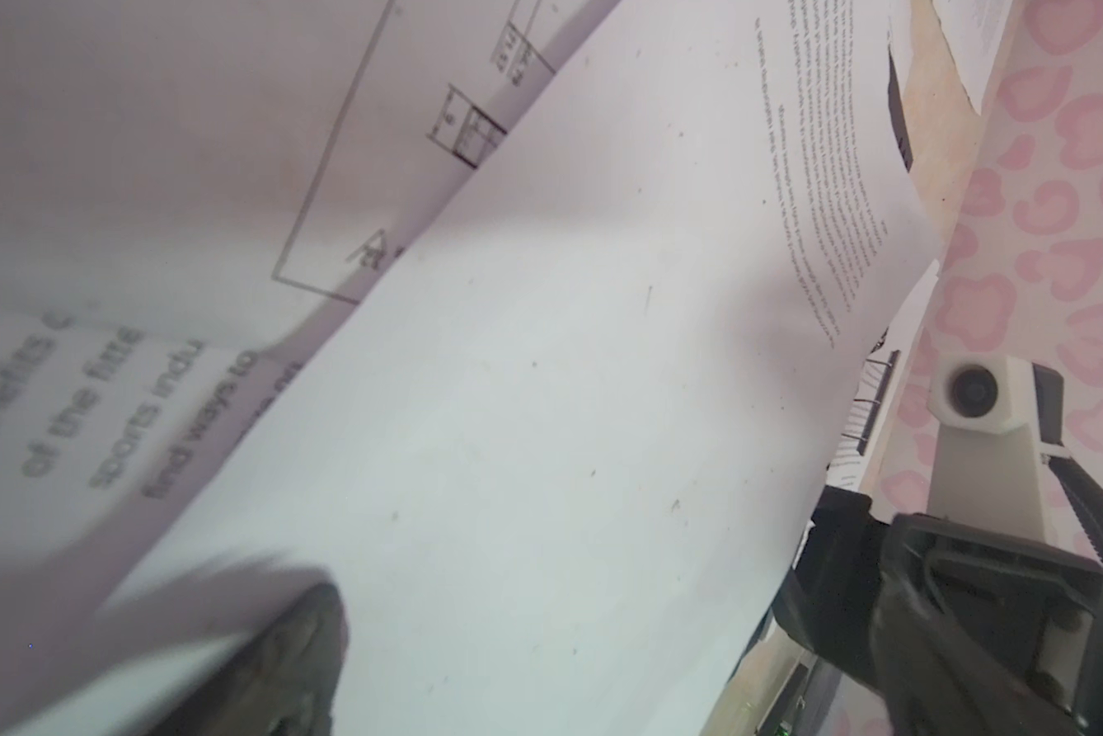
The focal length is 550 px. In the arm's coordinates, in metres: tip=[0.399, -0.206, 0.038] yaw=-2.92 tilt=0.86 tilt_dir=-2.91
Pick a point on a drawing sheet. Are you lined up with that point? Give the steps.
Drawing sheet: pixel (542, 452)
Where the gripper would land, going straight down: (481, 519)
Offset right in the image: about 0.017 m
Offset up in the image: about 0.005 m
Image right, in the arm's axes = (cos(yaw), sin(yaw)) = (cos(-2.92), sin(-2.92)) = (-0.976, -0.220)
Image up, in the arm's axes = (-sin(yaw), cos(yaw)) = (0.220, -0.976)
Move = offset right * image right + offset up * image up = 0.017 * (-0.976, -0.220) + 0.005 * (0.220, -0.976) = (-0.015, -0.009) m
Target = tip + move = (0.399, -0.206) + (-0.015, -0.009) = (0.384, -0.215) m
Length of the move = sqrt((-0.015)^2 + (-0.009)^2) = 0.017 m
Lined up (within 0.02 m)? 0.017 < 0.02, so yes
